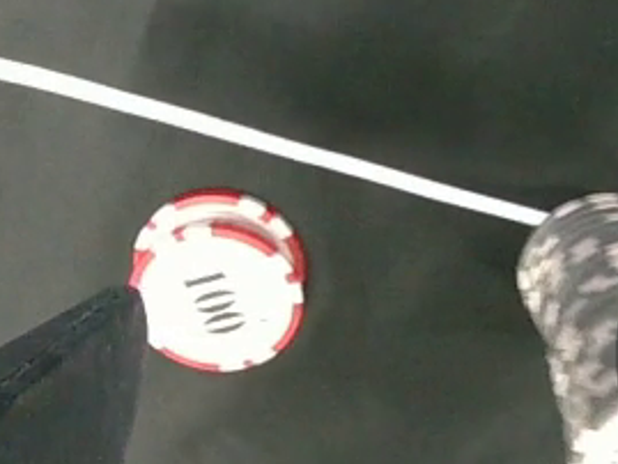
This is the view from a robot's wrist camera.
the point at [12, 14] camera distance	194mm.
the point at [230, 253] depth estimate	210mm.
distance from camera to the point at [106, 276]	225mm.
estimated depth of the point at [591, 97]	195mm.
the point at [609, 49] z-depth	189mm.
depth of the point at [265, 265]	211mm.
